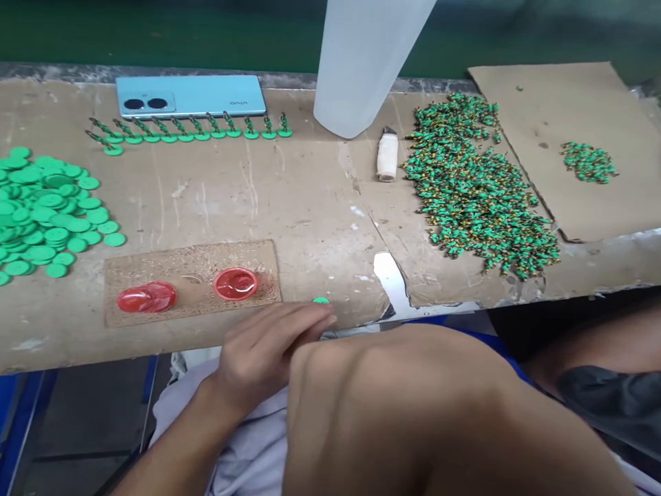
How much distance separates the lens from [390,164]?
0.270 metres

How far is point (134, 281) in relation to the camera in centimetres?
19.8

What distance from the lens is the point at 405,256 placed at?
0.256 m

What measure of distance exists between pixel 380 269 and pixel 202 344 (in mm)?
208

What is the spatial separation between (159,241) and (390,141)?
31.5cm

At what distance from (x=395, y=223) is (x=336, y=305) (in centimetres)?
14.4

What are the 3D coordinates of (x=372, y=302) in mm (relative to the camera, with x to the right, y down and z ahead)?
(45, 79, 238)

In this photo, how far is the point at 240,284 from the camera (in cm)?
21.2

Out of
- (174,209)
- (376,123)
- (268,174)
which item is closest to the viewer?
(174,209)

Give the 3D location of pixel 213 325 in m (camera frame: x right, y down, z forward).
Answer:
(-0.116, 0.101, 0.203)

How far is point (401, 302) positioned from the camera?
244 millimetres

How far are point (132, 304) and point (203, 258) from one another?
2.91 inches

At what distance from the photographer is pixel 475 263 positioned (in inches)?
10.74

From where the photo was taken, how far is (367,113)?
248 mm

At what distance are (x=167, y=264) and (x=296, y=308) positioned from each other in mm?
148

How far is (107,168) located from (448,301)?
42.4 centimetres

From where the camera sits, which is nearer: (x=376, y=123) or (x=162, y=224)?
(x=162, y=224)

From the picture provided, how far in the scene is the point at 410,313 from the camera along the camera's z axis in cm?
24.2

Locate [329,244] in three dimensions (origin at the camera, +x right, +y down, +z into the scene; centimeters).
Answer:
(-0.2, -0.5, 24.5)

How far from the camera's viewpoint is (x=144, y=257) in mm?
203

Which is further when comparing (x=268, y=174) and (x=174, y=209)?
(x=268, y=174)

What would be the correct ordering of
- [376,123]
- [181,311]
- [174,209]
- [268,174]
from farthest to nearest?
[376,123] > [268,174] > [174,209] > [181,311]

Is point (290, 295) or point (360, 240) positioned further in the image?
point (360, 240)
